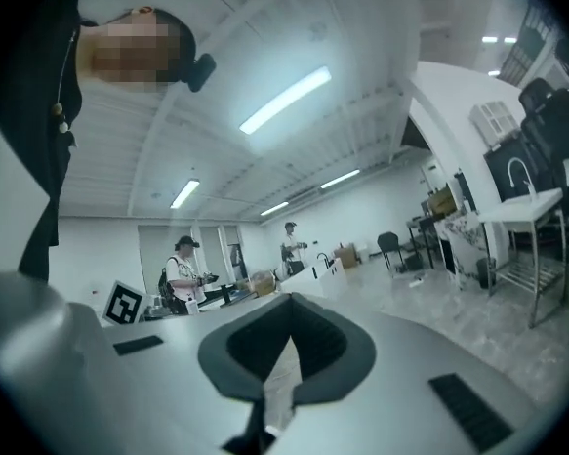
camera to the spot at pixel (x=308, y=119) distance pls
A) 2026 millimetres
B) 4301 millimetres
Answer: A)
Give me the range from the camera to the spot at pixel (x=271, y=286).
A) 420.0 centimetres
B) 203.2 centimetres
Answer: A)
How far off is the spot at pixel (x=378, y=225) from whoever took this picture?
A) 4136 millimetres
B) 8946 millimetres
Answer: A)
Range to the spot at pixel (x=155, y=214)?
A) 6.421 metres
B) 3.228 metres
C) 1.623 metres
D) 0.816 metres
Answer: B)
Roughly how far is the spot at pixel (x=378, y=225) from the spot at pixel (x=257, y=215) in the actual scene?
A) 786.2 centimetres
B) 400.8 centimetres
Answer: B)
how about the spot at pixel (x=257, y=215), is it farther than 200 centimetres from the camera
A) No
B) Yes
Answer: B)
